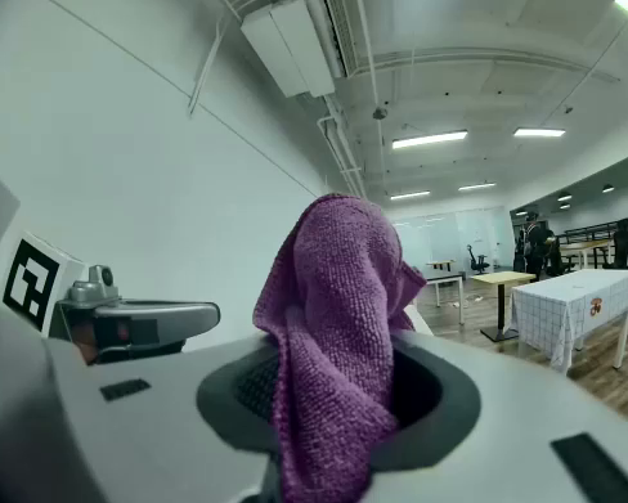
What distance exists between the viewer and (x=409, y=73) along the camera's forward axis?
1880mm

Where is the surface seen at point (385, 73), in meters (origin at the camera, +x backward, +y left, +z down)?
(-1.938, -0.931, -2.458)

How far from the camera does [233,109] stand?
4.047ft

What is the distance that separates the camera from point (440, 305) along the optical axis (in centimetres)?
332.9

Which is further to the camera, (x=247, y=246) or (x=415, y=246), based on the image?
(x=415, y=246)

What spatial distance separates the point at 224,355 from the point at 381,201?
20.104 feet

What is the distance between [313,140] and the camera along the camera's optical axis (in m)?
2.898

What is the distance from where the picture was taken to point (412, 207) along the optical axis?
525.8 centimetres

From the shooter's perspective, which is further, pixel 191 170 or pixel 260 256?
pixel 260 256

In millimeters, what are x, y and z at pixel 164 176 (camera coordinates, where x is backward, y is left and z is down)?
(-787, 731, -339)

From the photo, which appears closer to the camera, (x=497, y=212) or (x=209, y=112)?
(x=209, y=112)

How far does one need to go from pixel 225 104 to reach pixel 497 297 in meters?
4.980

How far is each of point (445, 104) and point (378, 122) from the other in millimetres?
1673

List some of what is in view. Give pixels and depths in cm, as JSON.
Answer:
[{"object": "purple terry cloth", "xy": [330, 292], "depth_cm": 7.0}]

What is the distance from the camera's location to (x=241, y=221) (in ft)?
4.344

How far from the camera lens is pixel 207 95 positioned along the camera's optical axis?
98.2cm

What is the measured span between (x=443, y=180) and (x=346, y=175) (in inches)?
140.00

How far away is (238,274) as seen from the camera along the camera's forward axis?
4.140ft
